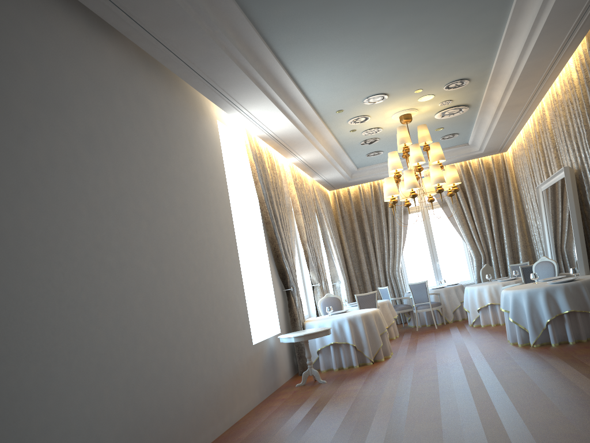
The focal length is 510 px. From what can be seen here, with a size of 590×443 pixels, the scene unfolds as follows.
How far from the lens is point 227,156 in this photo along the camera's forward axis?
29.3ft

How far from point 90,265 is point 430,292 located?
387 inches

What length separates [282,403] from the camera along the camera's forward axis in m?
6.64

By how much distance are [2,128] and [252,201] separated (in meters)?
5.45

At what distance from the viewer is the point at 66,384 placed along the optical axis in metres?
3.52

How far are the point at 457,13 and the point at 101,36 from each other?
13.4 feet

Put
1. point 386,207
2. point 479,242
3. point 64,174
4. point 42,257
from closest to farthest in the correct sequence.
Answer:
point 42,257
point 64,174
point 479,242
point 386,207

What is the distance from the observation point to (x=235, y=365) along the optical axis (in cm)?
638

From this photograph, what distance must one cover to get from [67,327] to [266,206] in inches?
205

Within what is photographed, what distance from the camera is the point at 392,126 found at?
34.2ft

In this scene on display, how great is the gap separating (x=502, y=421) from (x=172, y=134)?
14.8ft

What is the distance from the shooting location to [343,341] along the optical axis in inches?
332

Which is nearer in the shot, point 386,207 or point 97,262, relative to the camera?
point 97,262

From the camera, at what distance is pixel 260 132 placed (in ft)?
27.8

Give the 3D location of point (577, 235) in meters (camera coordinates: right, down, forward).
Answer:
(4.57, 0.23, 8.27)

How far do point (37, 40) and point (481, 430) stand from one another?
4743 millimetres

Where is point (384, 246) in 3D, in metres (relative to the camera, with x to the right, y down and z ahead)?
(2.52, 0.70, 14.37)

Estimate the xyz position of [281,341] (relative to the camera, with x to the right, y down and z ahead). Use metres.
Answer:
(-0.21, 1.81, 7.76)

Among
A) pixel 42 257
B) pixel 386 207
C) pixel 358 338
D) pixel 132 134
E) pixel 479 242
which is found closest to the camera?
pixel 42 257

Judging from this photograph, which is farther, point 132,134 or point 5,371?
point 132,134

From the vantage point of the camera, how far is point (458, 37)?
6830 millimetres

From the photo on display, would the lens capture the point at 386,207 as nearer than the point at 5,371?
No

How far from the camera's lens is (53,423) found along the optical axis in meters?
3.34
